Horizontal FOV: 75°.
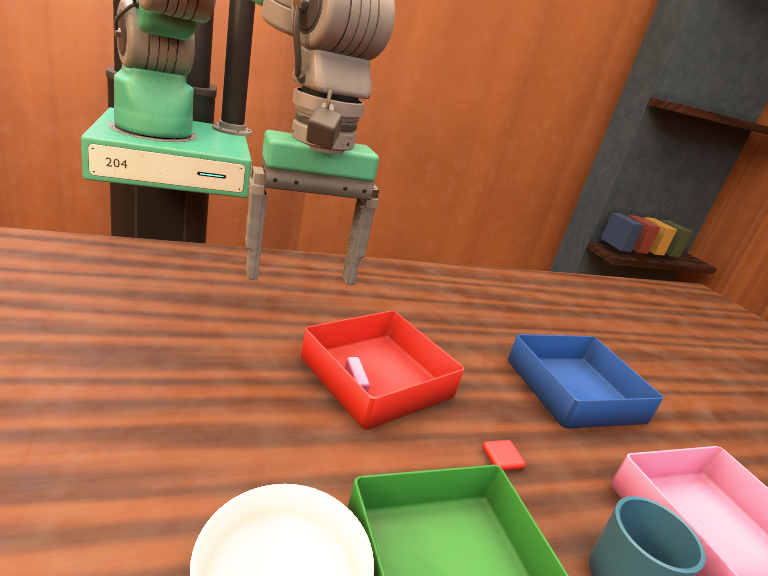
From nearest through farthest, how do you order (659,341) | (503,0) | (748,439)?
(748,439), (659,341), (503,0)

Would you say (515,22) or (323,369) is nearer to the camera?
(323,369)

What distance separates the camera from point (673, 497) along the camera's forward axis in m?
0.597

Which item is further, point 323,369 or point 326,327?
point 326,327

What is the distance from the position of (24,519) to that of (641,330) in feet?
3.422

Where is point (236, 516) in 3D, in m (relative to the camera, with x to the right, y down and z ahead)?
(-0.122, 0.190, 0.412)

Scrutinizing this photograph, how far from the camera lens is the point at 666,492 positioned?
602 millimetres

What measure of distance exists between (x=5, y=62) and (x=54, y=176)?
370 millimetres

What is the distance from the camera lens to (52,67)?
1601mm

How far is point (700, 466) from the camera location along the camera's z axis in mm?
639

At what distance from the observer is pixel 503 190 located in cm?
231.2

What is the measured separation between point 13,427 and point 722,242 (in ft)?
9.308

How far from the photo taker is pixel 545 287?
1130mm

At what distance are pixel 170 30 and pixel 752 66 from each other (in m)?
2.368

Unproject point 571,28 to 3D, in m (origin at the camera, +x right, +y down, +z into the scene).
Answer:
(0.769, -1.064, 2.035)

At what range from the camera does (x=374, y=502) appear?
48.2 centimetres

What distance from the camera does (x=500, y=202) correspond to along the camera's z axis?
2339 millimetres

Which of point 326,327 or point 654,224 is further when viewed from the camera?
point 654,224

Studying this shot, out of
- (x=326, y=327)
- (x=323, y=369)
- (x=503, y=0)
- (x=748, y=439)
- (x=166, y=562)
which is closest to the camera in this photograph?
(x=166, y=562)

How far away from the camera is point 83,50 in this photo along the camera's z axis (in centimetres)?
160.3

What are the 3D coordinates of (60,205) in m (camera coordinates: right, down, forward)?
(-1.175, -0.300, 1.802)

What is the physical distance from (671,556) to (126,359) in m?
0.629

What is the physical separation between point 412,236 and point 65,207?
1.380 metres
